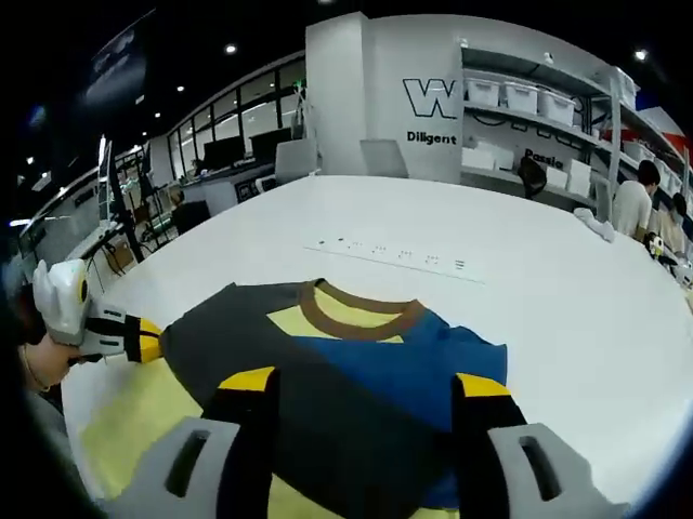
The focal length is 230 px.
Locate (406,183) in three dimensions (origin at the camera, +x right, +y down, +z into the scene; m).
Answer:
(0.172, -0.319, 0.776)

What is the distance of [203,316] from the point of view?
0.224 m

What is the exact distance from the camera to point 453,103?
5.682ft

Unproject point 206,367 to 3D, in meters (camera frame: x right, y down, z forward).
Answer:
(-0.148, 0.093, 0.171)

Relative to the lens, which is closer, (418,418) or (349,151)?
(418,418)

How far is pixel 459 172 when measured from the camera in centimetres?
157.3

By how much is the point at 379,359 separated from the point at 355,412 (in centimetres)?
5.2

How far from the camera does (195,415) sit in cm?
13.2

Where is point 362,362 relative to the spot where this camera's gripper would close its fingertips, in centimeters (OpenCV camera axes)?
(-0.9, 2.1, 5.2)

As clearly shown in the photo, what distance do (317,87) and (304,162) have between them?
3.147ft

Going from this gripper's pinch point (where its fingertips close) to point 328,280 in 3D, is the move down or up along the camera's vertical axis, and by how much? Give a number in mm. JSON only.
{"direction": "up", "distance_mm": 43}

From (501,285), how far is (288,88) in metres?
4.005

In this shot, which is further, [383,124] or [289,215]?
[383,124]

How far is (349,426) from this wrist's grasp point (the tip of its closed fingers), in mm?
56

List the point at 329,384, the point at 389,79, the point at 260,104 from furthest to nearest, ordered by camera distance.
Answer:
the point at 260,104
the point at 389,79
the point at 329,384

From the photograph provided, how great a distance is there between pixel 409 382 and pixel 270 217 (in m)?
0.510

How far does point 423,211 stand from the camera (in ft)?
1.676

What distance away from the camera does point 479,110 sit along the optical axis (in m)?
1.431

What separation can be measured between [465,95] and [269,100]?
10.286 feet

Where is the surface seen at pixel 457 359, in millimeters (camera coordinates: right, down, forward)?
(80, 72, 165)

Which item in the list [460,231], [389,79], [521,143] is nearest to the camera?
[460,231]

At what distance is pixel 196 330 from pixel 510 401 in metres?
0.284

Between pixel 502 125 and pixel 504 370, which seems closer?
pixel 504 370

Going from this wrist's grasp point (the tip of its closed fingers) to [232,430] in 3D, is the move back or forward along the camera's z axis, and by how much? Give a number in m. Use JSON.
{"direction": "back", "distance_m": 0.075}

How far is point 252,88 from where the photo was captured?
2737 millimetres

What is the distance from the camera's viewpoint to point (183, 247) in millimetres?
446

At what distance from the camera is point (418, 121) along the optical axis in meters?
1.980
